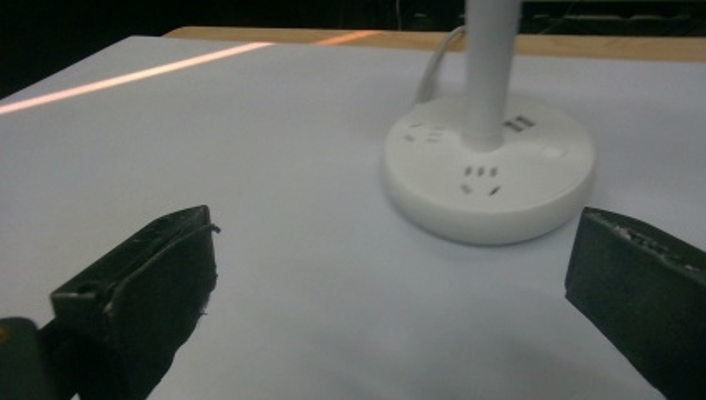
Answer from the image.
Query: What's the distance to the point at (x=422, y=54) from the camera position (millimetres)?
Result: 374
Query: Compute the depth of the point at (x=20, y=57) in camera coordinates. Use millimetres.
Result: 625
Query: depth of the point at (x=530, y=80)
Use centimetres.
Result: 30.6
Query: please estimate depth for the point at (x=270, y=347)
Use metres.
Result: 0.175
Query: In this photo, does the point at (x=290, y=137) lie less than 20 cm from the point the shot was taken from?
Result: nope
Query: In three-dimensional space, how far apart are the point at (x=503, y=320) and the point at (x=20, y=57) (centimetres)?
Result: 84.8
